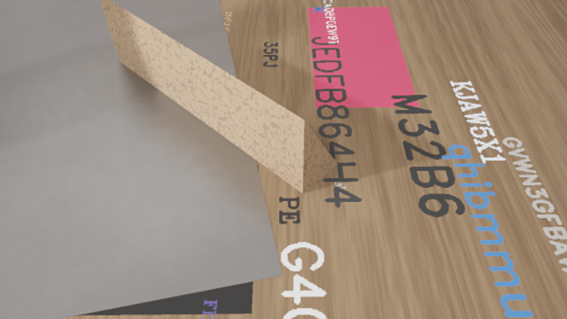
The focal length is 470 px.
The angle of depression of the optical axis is 46 degrees.
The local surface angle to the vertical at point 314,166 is 0 degrees.
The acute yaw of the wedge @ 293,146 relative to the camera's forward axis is 45 degrees.
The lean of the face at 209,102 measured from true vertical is 0 degrees.
